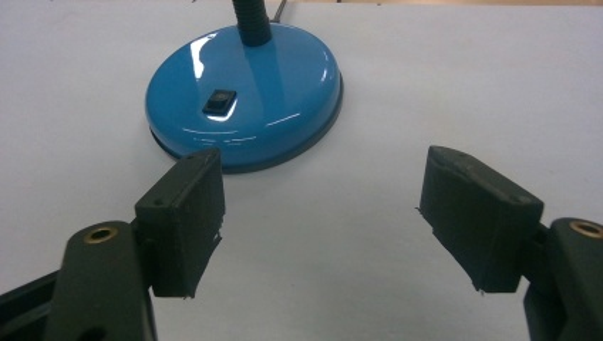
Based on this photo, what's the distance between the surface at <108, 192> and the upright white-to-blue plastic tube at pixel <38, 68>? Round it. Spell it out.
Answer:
Not visible
Okay, the surface at <475, 162> versus the surface at <351, 266>: which one's closer to the camera?
Answer:
The surface at <475, 162>
Is there a black rocker switch in this image? Yes or no?
Answer:
Yes
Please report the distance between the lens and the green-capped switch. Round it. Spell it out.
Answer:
Not in the image
